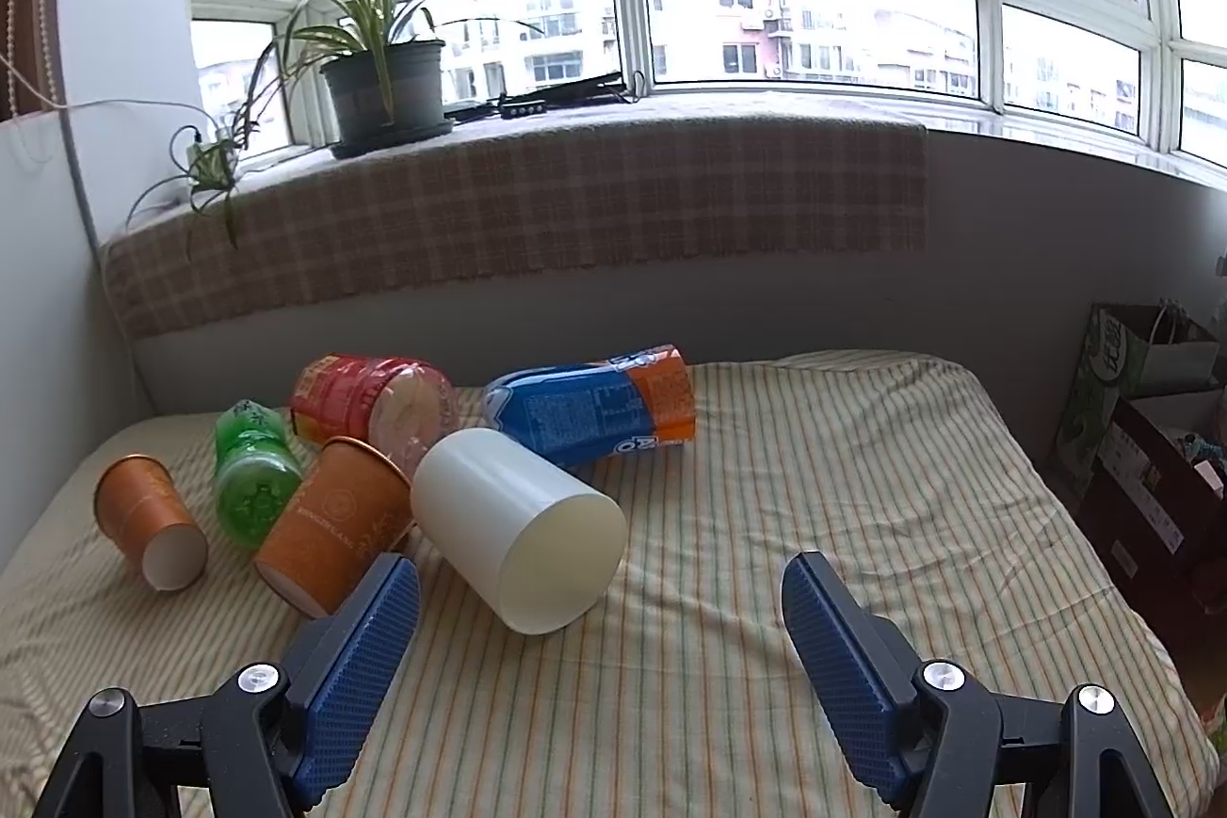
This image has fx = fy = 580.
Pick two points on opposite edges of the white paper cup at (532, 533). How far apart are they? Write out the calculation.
Physical span ~ 10.9 cm
Edge pixels: (442, 437), (596, 601)
Span in pixels = sqrt((596 - 442)**2 + (601 - 437)**2) = 225 px
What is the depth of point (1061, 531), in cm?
25.4
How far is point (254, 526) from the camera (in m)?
0.30
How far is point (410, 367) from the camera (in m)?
0.33
